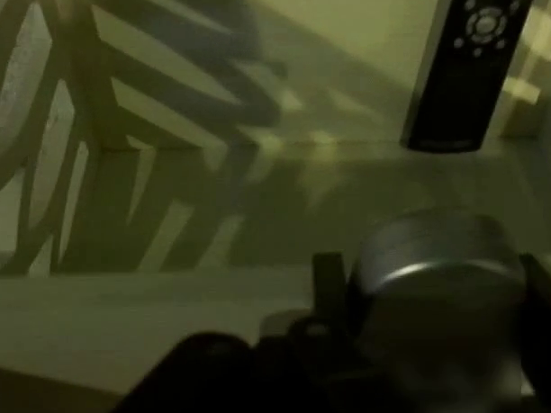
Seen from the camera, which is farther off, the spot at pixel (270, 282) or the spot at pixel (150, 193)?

the spot at pixel (150, 193)

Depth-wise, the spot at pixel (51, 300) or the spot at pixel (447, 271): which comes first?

the spot at pixel (447, 271)

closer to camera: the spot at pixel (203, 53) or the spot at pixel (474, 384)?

the spot at pixel (474, 384)

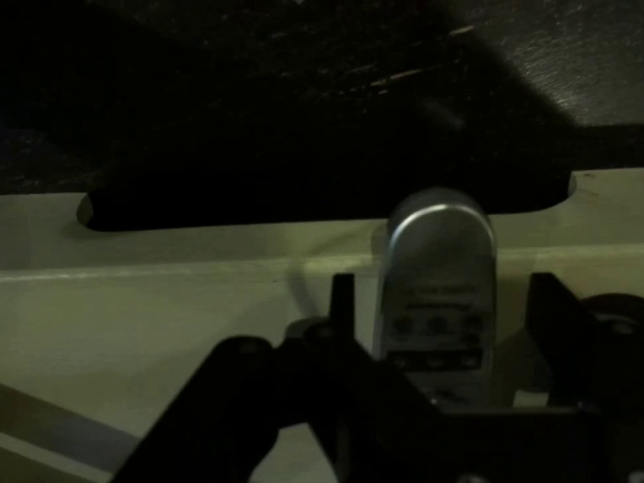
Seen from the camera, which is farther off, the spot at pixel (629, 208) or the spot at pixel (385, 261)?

the spot at pixel (629, 208)

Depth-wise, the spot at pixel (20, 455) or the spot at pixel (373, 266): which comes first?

the spot at pixel (373, 266)

